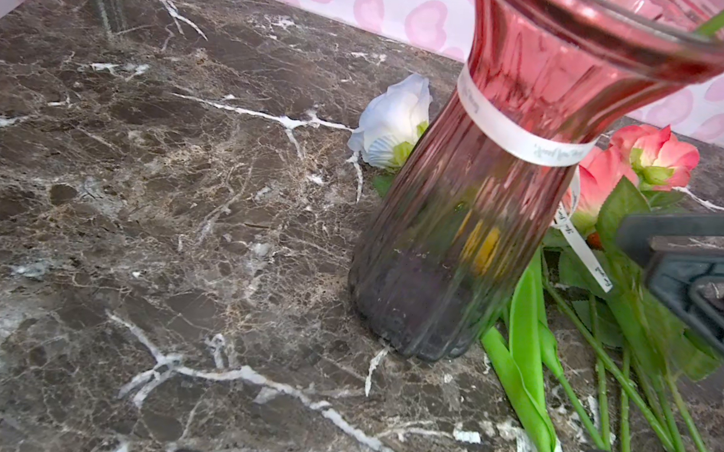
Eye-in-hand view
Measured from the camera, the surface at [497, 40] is 127 millimetres away.
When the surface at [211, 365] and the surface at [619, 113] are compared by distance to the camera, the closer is the surface at [619, 113].
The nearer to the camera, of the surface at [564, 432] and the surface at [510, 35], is the surface at [510, 35].
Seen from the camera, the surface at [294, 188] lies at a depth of 330 millimetres.
